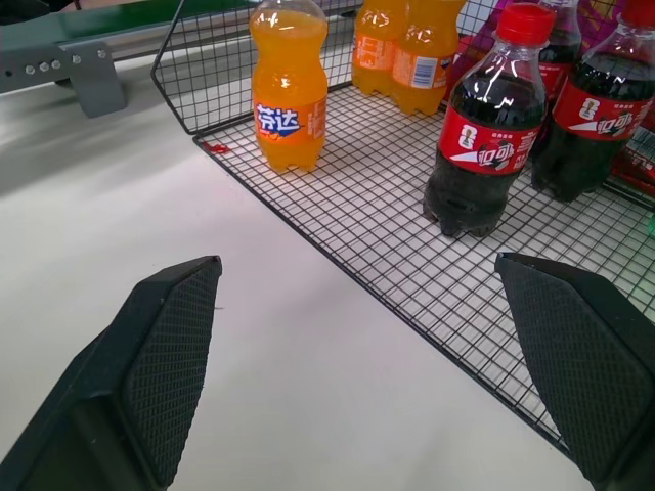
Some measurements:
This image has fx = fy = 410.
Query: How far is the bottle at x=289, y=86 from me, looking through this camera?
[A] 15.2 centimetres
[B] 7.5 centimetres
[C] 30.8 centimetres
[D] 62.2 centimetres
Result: C
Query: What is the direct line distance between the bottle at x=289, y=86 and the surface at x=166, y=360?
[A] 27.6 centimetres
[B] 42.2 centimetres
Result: A
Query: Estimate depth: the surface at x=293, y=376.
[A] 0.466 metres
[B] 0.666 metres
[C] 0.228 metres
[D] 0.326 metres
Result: C
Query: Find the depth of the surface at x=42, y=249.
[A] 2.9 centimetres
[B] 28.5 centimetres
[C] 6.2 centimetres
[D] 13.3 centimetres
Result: B
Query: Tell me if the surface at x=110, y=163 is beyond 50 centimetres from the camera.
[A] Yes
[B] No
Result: B
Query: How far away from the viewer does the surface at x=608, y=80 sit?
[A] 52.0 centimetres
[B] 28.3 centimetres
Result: B
